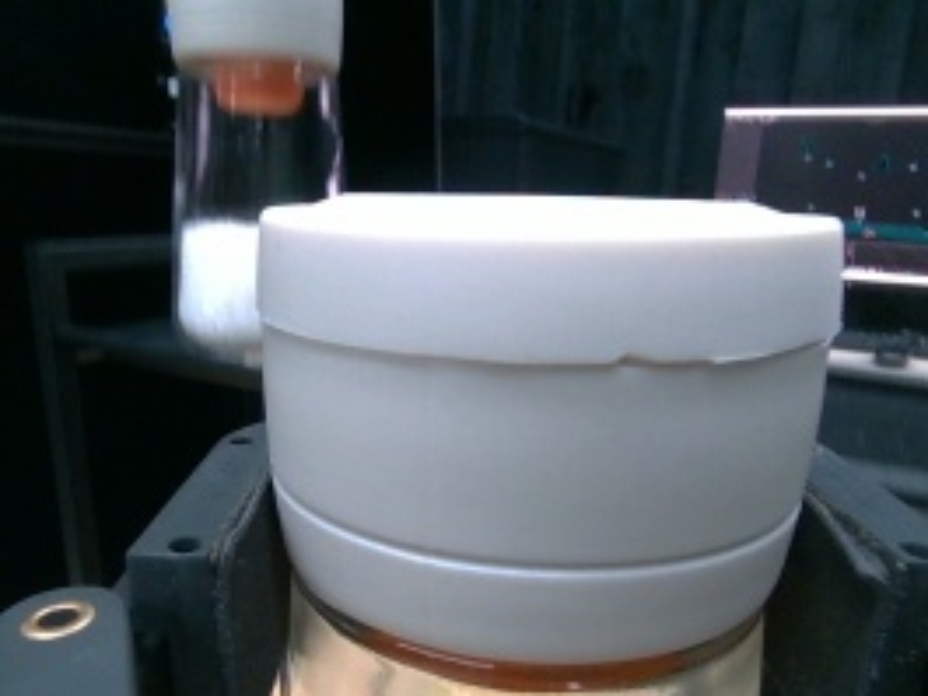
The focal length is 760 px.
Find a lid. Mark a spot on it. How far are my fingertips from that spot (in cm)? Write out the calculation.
Where the fingertips would meet: at (507, 464), depth ≈ 11.2 cm
Lid: at (264, 40), depth ≈ 22.3 cm
Ahead = object depth - fingertip depth = 22.3 - 11.2 = 11.1 cm
Right of the fingertips ≈ -6.3 cm
Down from the fingertips ≈ -11.8 cm
Total distance = √(ahead² + right² + down²) = √(11.1² + (-6.3)² + (-11.8)²) = 17.4 cm
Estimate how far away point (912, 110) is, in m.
1.746
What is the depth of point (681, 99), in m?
2.183
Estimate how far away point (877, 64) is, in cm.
192.9
